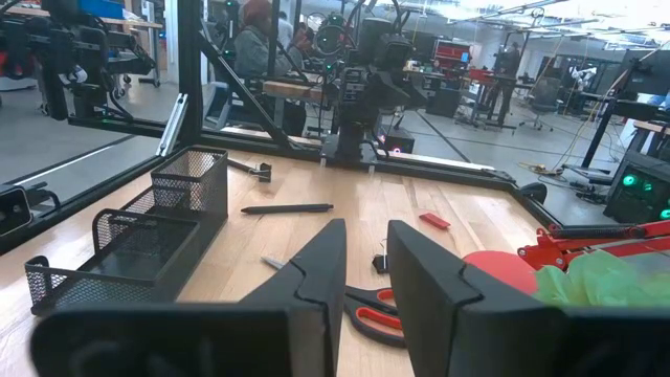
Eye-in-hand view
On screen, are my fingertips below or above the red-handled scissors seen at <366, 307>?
Above

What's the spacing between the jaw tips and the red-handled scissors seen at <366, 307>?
About 24.7 cm

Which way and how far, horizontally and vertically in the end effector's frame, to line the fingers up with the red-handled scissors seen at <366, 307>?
Right by 2.1 cm, down by 17.4 cm

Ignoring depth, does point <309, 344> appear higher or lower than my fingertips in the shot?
Lower

